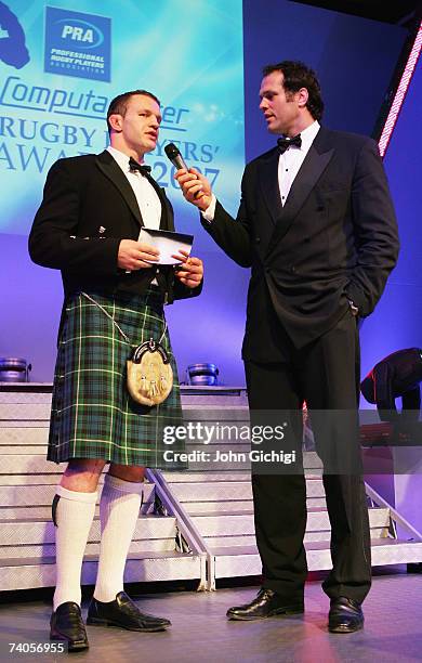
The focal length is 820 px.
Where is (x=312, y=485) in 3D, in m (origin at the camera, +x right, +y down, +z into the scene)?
(0.51, 0.78, 4.14)

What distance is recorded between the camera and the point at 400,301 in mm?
6199

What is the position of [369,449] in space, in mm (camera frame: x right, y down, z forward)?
(805, 596, 4172)

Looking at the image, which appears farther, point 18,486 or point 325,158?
point 18,486

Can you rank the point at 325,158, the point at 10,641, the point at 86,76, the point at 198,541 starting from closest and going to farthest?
1. the point at 10,641
2. the point at 325,158
3. the point at 198,541
4. the point at 86,76

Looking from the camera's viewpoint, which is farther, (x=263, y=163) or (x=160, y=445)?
(x=263, y=163)

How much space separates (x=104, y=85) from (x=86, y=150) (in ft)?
1.98

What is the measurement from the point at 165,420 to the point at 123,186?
727mm

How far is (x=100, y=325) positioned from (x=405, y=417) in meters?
2.21

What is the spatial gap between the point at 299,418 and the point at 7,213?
13.9ft

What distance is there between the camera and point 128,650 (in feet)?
7.04

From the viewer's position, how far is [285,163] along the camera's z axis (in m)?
2.87

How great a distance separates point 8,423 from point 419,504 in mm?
2174

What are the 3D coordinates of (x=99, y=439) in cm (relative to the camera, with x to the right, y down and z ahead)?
(-31, 30, 230)

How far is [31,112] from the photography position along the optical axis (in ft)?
20.9

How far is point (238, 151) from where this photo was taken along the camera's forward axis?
702cm

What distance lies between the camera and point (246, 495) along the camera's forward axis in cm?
394

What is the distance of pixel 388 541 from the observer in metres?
3.69

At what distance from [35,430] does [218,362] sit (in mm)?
3171

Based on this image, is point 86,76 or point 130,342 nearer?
point 130,342

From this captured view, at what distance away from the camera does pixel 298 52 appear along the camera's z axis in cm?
776

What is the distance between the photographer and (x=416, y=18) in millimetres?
6516

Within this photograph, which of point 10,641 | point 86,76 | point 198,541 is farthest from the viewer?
point 86,76
